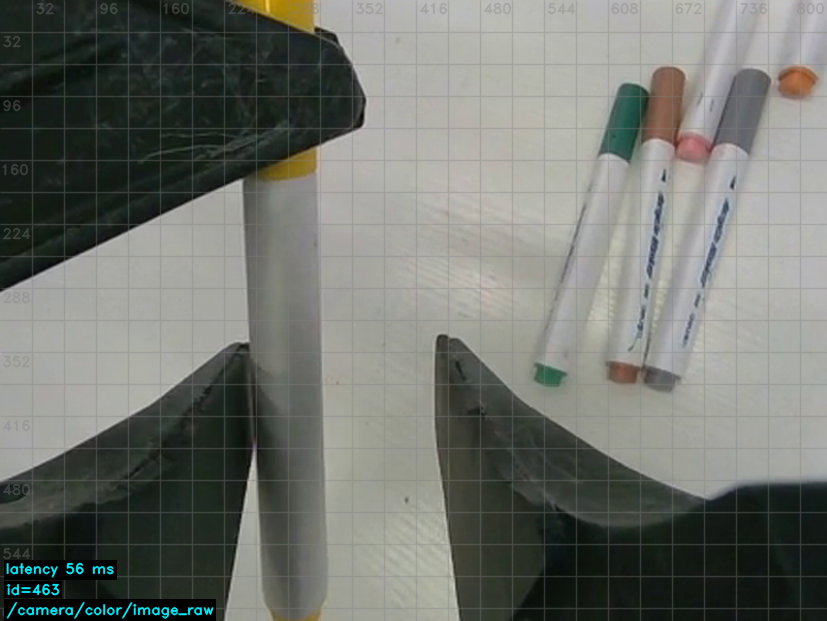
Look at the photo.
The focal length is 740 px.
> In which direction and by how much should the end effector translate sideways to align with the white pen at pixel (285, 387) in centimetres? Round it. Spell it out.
One centimetre to the left
